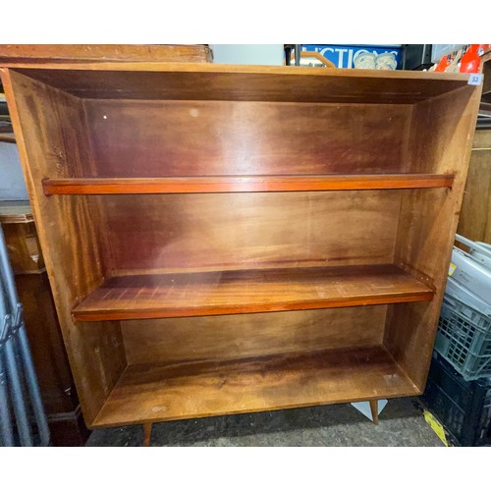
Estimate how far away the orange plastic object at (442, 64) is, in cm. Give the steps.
Edge pixels: (447, 54), (436, 72)
True span ≈ 9.8 cm
Span in the image = √((447 - 436)² + (72 - 54)²) = 21 px
Focal length ≈ 250 px
Depth = focal length · true span / span in the image = 250 · 9.8 / 21 = 116.7 cm
